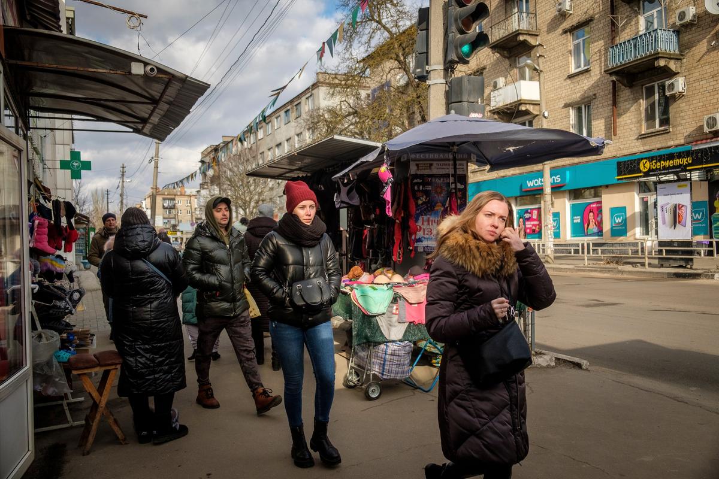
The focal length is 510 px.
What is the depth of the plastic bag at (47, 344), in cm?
433.6
